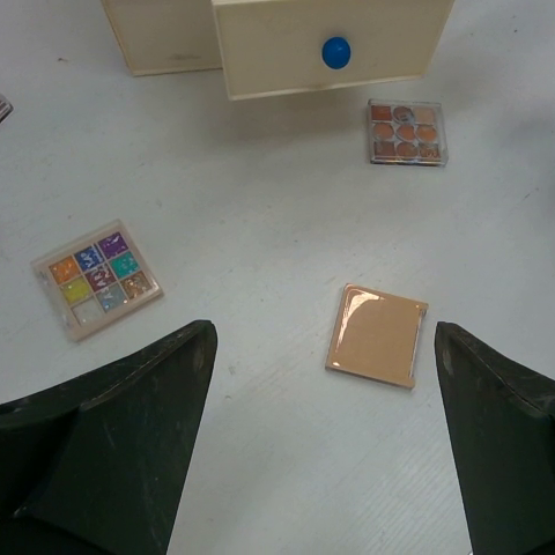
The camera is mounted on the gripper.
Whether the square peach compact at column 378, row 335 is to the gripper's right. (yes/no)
yes
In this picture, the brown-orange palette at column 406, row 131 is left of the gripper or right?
right
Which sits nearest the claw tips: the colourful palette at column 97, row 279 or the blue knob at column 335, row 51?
the blue knob
